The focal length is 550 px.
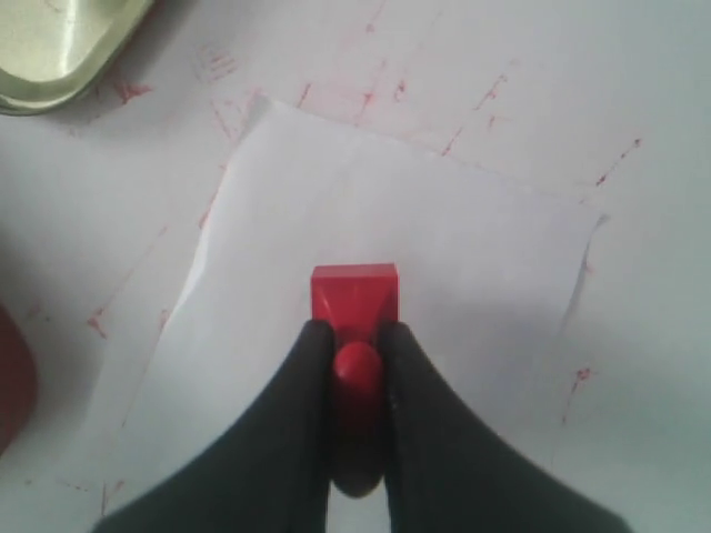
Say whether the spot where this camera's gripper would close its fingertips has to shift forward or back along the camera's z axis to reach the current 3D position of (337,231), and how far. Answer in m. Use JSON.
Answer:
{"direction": "forward", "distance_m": 0.046}

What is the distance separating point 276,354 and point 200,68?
0.291ft

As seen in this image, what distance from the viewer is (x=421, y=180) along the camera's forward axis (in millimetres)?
165

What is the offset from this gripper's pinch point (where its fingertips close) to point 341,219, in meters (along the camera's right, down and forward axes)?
(-0.003, -0.039, 0.045)

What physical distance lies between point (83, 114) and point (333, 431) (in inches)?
4.75

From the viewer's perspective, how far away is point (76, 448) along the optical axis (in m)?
0.168

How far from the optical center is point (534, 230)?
0.167m

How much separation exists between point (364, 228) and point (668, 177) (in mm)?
93

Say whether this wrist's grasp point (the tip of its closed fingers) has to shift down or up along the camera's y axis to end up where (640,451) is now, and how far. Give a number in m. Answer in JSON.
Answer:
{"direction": "down", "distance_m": 0.033}

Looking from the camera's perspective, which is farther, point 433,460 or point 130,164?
point 130,164

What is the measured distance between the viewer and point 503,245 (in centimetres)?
16.7

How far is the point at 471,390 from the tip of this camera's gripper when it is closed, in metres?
0.062

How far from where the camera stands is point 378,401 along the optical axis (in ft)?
0.334

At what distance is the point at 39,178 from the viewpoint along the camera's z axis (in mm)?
164

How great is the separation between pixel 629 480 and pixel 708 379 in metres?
0.039

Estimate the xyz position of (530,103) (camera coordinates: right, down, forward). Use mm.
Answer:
(53, -41, 165)

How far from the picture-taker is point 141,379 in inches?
6.61

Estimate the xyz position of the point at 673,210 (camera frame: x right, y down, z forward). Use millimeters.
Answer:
(97, -10, 167)

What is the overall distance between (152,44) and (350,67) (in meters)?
0.058

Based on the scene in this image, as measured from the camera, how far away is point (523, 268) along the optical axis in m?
0.167

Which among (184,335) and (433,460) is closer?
(433,460)

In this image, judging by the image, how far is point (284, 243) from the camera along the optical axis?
0.166m

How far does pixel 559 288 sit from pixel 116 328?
13.5 centimetres

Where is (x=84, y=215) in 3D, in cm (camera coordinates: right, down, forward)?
(-8.0, -0.8, 16.5)

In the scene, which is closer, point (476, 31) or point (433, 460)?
point (433, 460)
